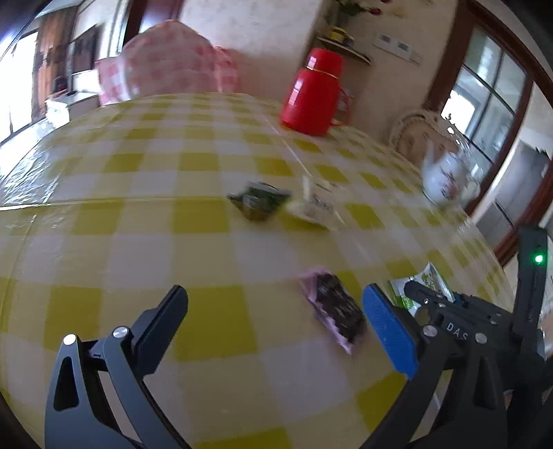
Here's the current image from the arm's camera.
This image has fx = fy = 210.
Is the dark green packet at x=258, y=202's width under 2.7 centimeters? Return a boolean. false
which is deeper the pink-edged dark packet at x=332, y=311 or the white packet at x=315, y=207 the white packet
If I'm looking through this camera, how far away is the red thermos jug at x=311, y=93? 44.0 centimeters
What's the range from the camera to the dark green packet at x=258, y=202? 19.4 centimeters
